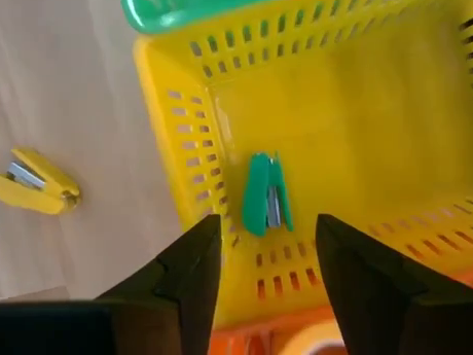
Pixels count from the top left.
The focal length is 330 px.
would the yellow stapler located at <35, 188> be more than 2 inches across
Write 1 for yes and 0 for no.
0
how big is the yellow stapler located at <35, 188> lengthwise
Measured along its longest side, the yellow stapler located at <35, 188> is about 3.7 centimeters.
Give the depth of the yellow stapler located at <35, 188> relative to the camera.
In camera coordinates, the yellow stapler located at <35, 188> has a depth of 16.7 centimeters.
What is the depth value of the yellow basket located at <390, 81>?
The yellow basket located at <390, 81> is at a depth of 16.7 centimeters.
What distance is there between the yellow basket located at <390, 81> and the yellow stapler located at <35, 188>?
The segment joining the yellow basket located at <390, 81> and the yellow stapler located at <35, 188> has a length of 18.7 centimeters.
